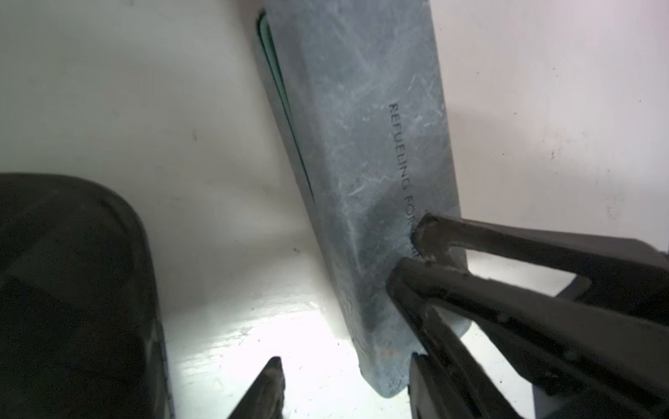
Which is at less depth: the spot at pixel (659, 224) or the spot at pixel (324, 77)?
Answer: the spot at pixel (324, 77)
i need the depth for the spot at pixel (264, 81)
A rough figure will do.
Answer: approximately 0.12 m
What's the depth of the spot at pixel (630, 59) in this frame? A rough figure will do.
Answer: approximately 0.25 m
